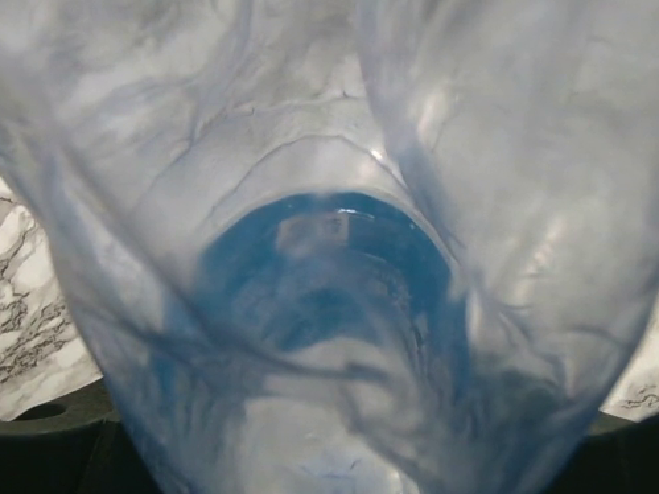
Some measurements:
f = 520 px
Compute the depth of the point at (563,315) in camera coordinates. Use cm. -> 27.6
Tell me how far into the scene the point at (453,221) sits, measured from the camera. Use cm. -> 27.2
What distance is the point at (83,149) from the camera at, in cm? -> 27.2
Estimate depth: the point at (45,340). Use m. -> 0.272
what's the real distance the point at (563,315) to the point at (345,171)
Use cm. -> 14.1
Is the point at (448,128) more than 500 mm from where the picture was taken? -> no
